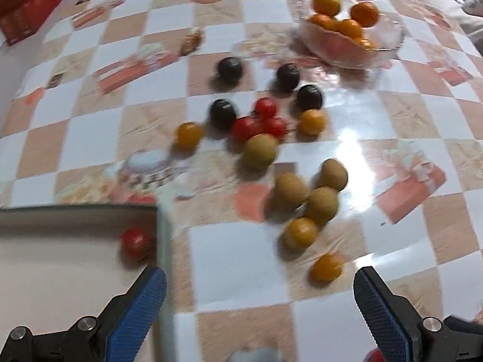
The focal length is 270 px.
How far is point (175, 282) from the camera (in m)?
0.179
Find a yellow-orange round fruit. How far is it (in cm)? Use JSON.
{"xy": [325, 3], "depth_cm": 24.9}
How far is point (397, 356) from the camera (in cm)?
6.6
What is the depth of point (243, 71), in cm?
24.2
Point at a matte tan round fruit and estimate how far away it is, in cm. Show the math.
Position in the image: (291, 191)
Opposite edges: (277, 176), (300, 205)
Size in the image = √((300 - 277)² + (205 - 176)²) = 37 px
Physical size ≈ 2.7 cm
Depth = focal length × physical size / size in the image = 270 × 2.7 / 37 = 19.7 cm
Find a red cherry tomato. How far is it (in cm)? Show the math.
Position in the image: (246, 126)
Opposite edges: (231, 135), (258, 121)
Size in the image = √((258 - 231)² + (135 - 121)²) = 30 px
Physical size ≈ 2.5 cm
Depth = focal length × physical size / size in the image = 270 × 2.5 / 30 = 22.5 cm
